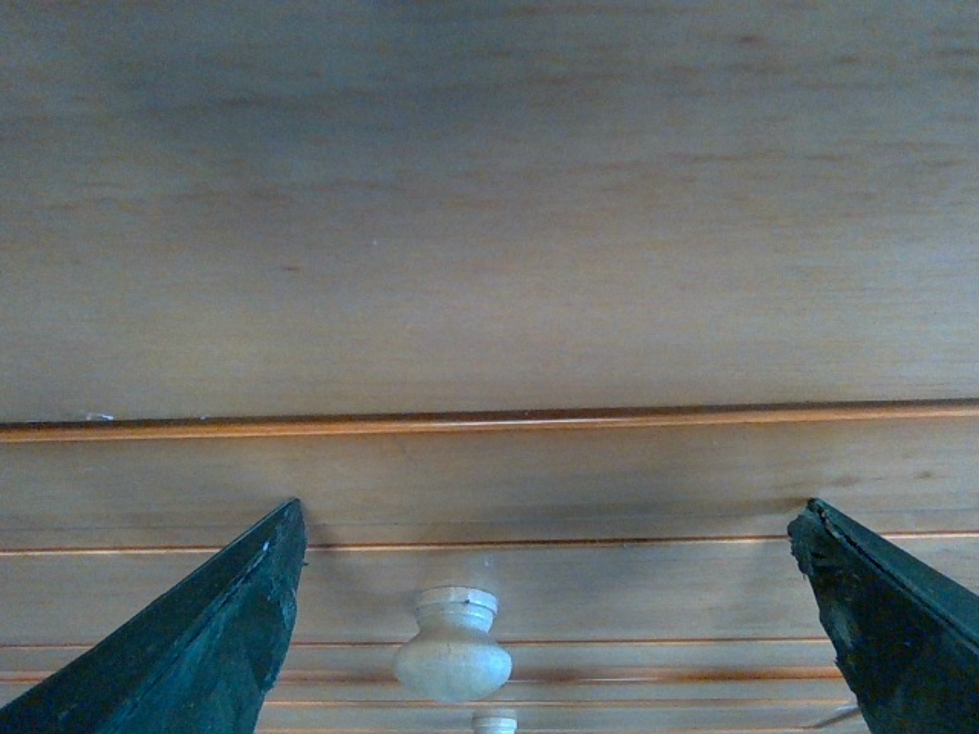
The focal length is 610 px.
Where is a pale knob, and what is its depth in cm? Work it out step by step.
Position in the image: (455, 650)
Endpoints: (452, 584), (452, 702)
Size in the image = 702 - 584 = 118 px
Physical size ~ 2.5 cm
Distance from the camera = focal length * physical size / size in the image = 610 * 2.5 / 118 = 12.9 cm
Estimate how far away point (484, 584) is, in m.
0.129
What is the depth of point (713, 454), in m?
0.088
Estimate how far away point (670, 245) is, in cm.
6.2
